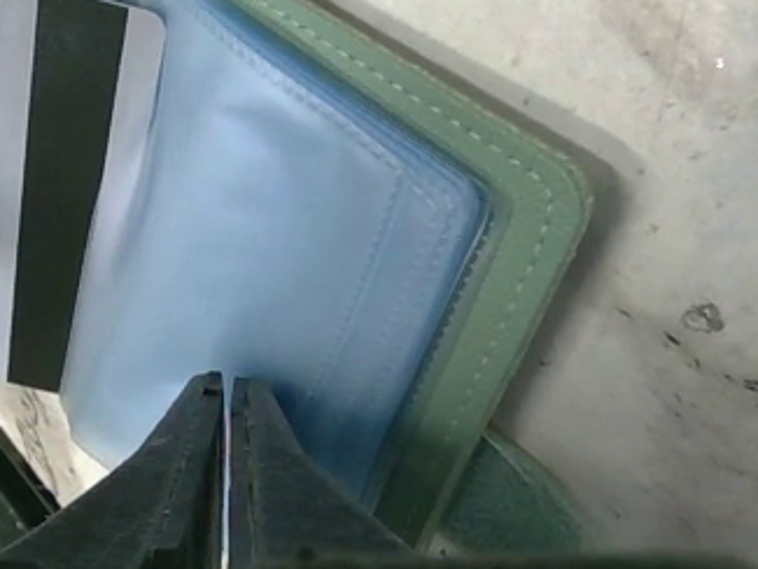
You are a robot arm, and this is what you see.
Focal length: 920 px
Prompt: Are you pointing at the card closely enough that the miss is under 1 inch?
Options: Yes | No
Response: No

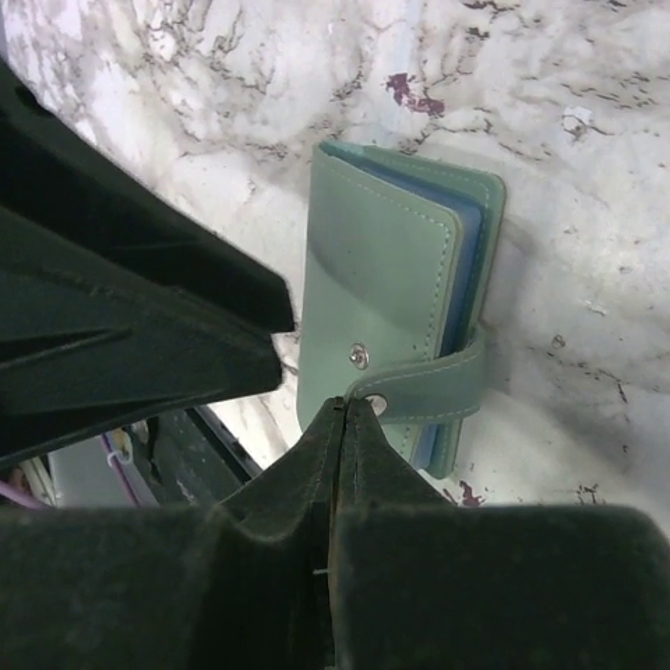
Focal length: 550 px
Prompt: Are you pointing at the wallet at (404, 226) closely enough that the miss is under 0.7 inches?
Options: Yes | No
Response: No

